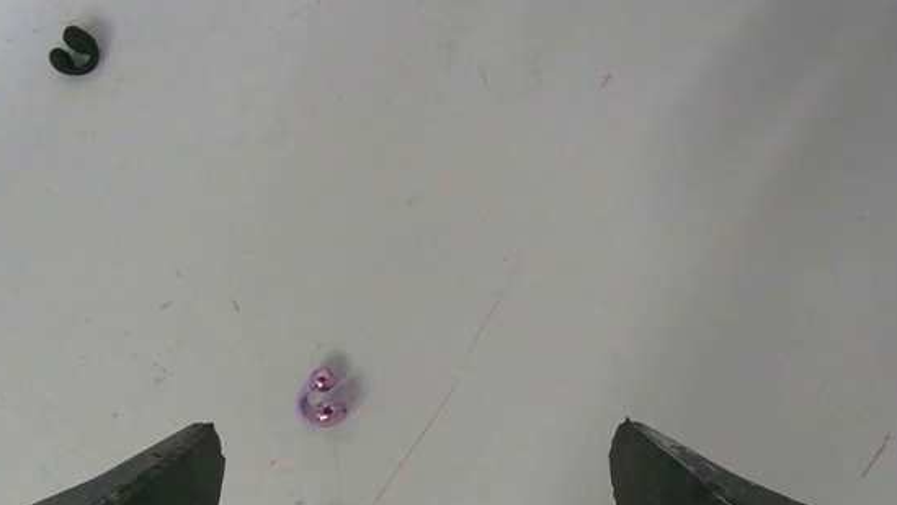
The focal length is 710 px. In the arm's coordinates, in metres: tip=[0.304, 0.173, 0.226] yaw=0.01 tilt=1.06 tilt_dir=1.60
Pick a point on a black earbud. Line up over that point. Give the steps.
Black earbud: pixel (82, 43)
Going straight down, the gripper lands at: (428, 463)
Gap right in the picture ~ -0.189 m
Gap up in the picture ~ 0.227 m
Picture right, in the arm's axes = (cos(yaw), sin(yaw)) = (cos(0.01), sin(0.01)) = (1.000, 0.010)
Picture up, in the arm's axes = (-sin(yaw), cos(yaw)) = (-0.010, 1.000)
Move = gap right * picture right + gap up * picture up = -0.189 * (1.000, 0.010) + 0.227 * (-0.010, 1.000) = (-0.191, 0.225) m
Goal = tip + move = (0.304, 0.173) + (-0.191, 0.225) = (0.113, 0.398) m
Length of the move = sqrt((-0.191)**2 + 0.225**2) = 0.295 m
Lined up already (within 0.02 m)? 0.295 >= 0.02, so no
